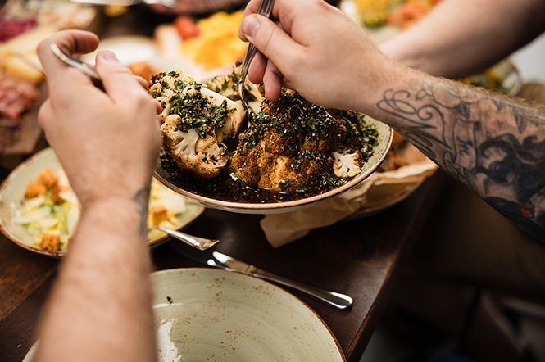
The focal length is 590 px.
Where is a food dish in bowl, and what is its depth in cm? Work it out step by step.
Position in the image: (259, 147)
Endpoints: (162, 132), (380, 161)
Apparent span = √((380 - 162)² + (161 - 132)²) = 220 px
Physical span ≈ 23.6 cm
Depth = focal length · physical span / apparent span = 590 · 23.6 / 220 = 63.3 cm
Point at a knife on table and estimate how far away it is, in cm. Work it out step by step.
Position in the image: (261, 273)
Endpoints: (170, 244), (351, 305)
Apparent span = √((351 - 170)² + (305 - 244)²) = 191 px
Physical span ≈ 21.7 cm
Depth = focal length · physical span / apparent span = 590 · 21.7 / 191 = 67.0 cm
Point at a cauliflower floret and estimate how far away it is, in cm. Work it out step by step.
Position in the image: (193, 150)
Endpoints: (161, 127), (221, 169)
Apparent span = √((221 - 161)² + (169 - 127)²) = 73 px
Physical span ≈ 7.7 cm
Depth = focal length · physical span / apparent span = 590 · 7.7 / 73 = 62.2 cm
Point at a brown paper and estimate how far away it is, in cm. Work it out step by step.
Position in the image: (349, 202)
Endpoints: (265, 235), (436, 168)
Apparent span = √((436 - 265)² + (235 - 168)²) = 184 px
Physical span ≈ 22.0 cm
Depth = focal length · physical span / apparent span = 590 · 22.0 / 184 = 70.5 cm
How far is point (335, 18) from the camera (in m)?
0.577
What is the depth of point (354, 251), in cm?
71.8
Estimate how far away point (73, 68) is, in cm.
52.1
